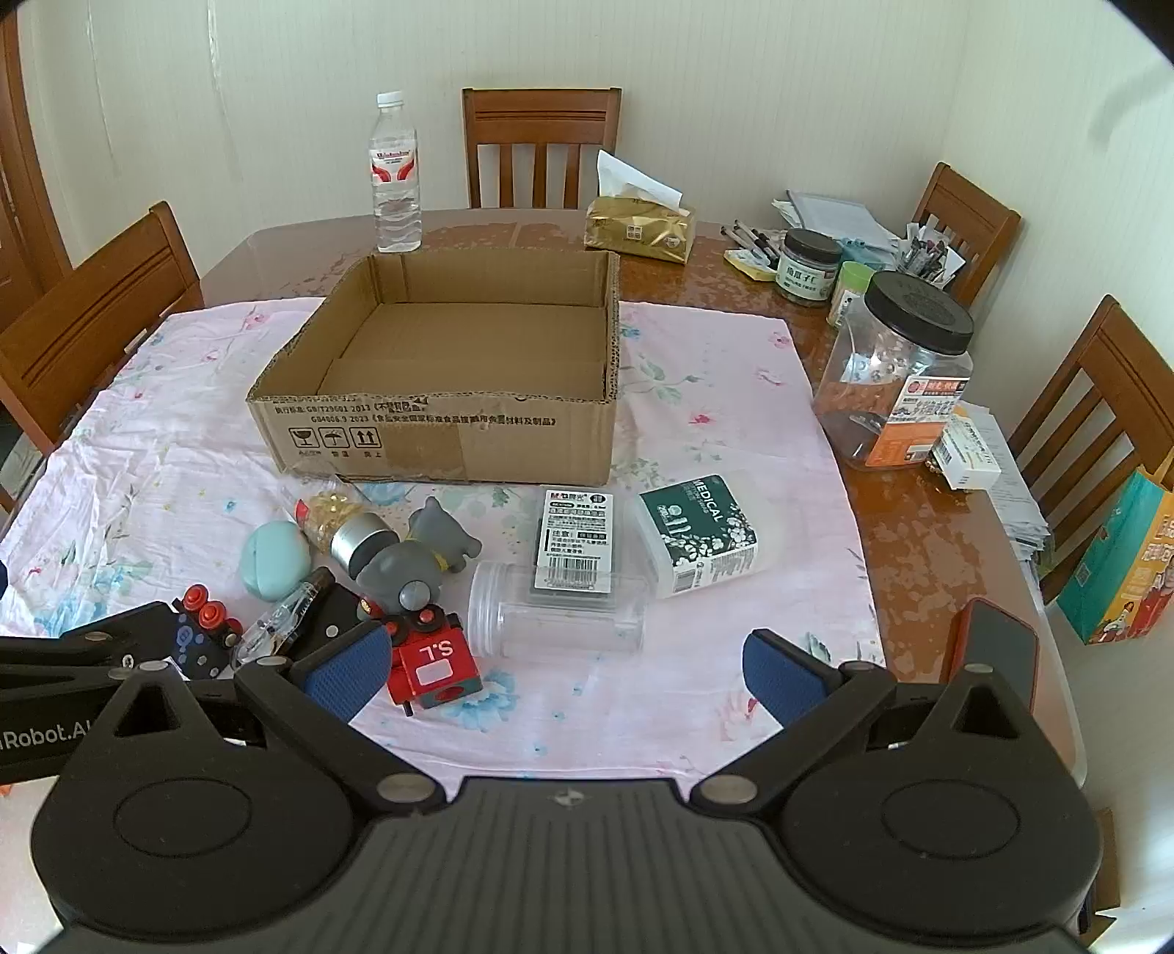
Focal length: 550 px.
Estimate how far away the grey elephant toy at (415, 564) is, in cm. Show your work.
True size ≈ 3.5 cm
Opposite edges: (392, 543), (439, 586)
Size in pixels = √((439 - 392)² + (586 - 543)²) = 64 px
Depth = focal length × true size / size in pixels = 550 × 3.5 / 64 = 30.1 cm
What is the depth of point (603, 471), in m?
0.36
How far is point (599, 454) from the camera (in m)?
0.35
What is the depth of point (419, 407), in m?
0.33
